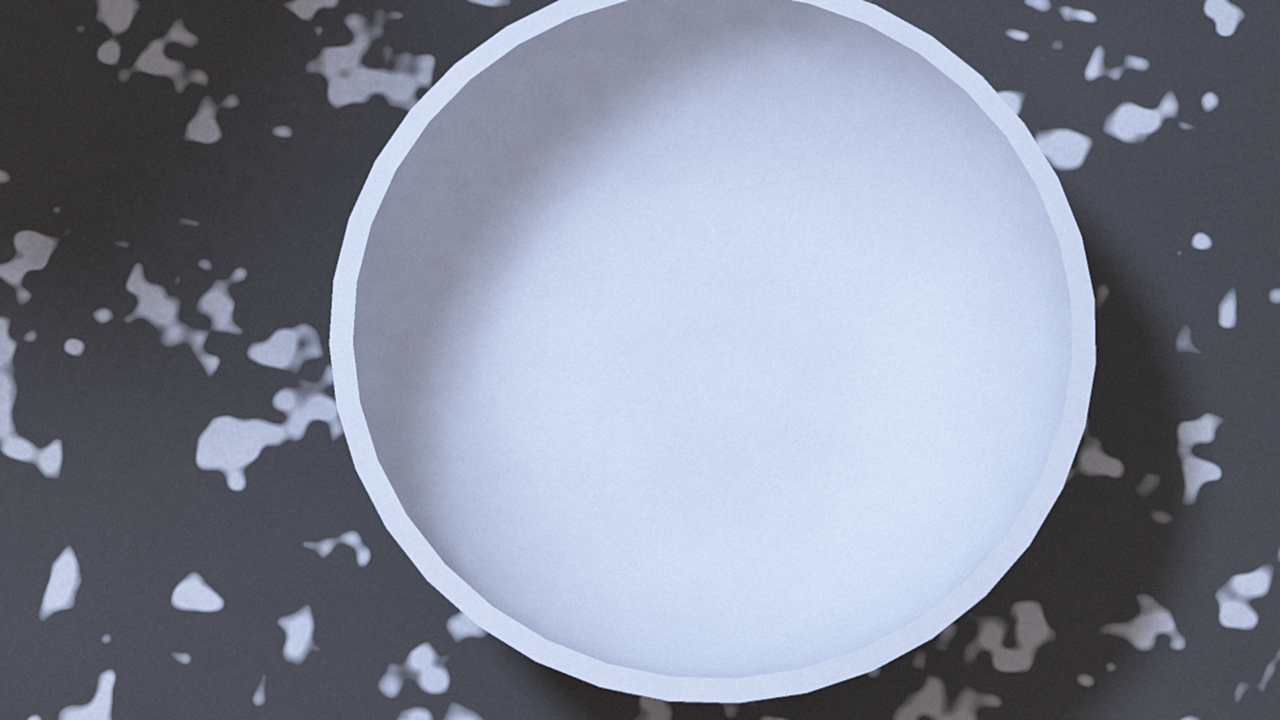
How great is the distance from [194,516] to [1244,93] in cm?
16.2

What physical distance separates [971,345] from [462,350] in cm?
7.0

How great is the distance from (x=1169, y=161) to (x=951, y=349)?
46mm

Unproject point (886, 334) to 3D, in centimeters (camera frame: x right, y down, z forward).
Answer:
(3.4, -0.4, 35.9)

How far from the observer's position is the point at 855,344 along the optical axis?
359mm

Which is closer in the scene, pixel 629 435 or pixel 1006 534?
pixel 1006 534

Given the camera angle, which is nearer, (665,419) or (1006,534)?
(1006,534)

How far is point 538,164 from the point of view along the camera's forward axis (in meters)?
0.36

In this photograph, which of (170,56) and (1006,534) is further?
(170,56)

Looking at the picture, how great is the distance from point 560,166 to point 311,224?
38mm

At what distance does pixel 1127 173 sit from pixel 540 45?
8.8 centimetres

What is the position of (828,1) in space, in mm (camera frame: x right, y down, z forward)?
(25, -48, 344)

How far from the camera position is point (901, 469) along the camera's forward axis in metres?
0.35

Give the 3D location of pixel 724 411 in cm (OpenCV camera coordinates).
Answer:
(1.2, 0.7, 35.6)

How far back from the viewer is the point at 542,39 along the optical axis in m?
0.34

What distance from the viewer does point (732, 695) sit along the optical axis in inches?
12.52

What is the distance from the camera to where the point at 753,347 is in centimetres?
35.9

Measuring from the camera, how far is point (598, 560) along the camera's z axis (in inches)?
13.73

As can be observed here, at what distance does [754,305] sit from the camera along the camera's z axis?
36.1 centimetres

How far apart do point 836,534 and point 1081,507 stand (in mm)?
35

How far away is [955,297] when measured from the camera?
35.5cm
